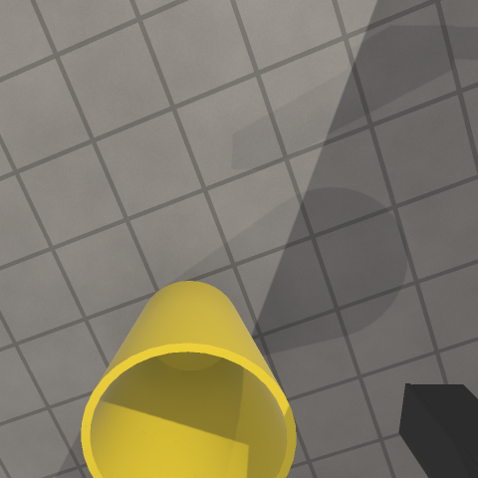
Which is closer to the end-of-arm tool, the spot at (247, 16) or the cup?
My pick is the cup.
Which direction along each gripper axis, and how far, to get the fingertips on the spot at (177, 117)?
Travel 1 millimetre to the left, 66 millimetres up and 123 millimetres forward.
